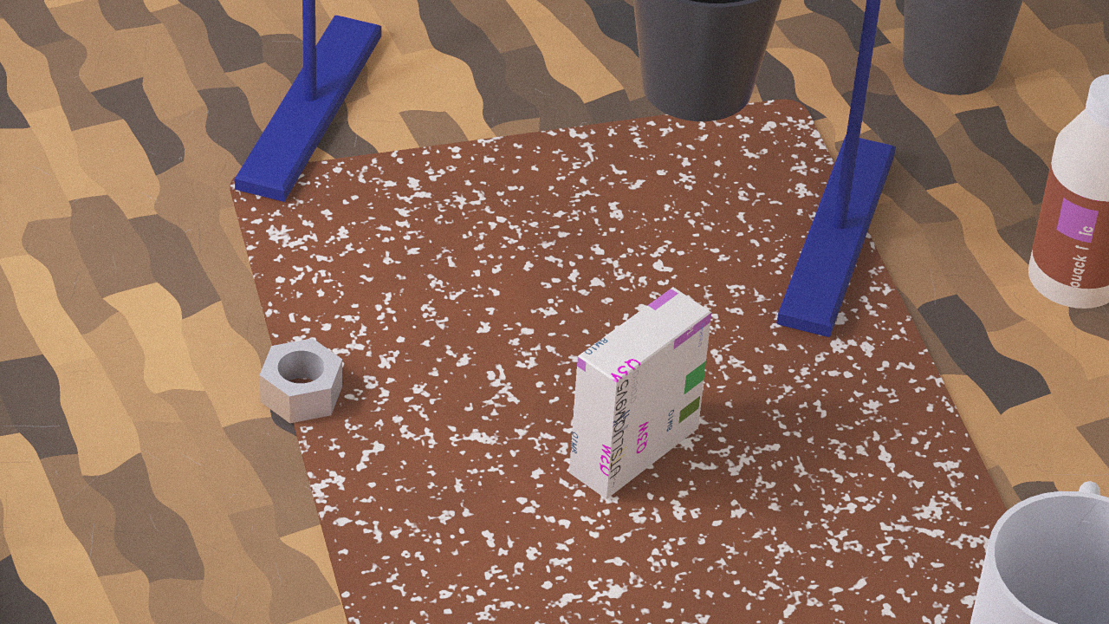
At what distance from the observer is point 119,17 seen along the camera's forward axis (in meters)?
1.752

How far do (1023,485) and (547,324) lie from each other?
27.0cm

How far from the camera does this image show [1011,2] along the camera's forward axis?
168.8 centimetres

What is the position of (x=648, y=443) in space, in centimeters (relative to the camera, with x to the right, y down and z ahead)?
(4.8, 6.7, 148.5)

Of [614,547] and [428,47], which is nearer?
[614,547]

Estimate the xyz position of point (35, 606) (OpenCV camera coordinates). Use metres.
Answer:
(-0.254, 0.144, 1.416)

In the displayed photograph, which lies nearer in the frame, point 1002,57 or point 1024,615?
point 1024,615

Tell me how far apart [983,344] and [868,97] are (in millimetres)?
214

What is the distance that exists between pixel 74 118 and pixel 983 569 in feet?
2.072

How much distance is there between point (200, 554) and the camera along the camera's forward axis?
1.446m

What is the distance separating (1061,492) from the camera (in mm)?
1360

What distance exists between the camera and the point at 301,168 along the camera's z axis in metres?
1.650

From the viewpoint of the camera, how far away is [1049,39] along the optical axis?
5.838 feet

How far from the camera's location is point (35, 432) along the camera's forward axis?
150.0cm

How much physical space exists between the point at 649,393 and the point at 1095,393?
0.263 m

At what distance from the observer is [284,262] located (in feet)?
5.250

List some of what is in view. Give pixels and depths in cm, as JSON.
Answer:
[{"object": "nut", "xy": [296, 367], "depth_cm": 152.9}, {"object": "mug", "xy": [1048, 562], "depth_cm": 139.1}]

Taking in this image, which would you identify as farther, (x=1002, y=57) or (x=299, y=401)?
(x=1002, y=57)
